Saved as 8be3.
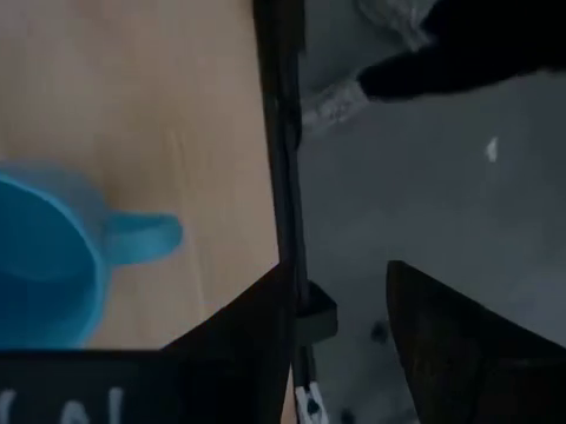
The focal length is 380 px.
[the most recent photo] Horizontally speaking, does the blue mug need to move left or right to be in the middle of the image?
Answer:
right
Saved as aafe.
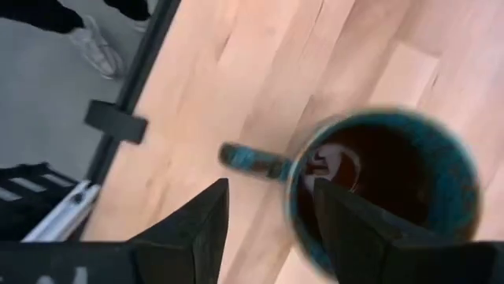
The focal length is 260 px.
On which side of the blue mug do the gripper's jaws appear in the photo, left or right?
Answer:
left
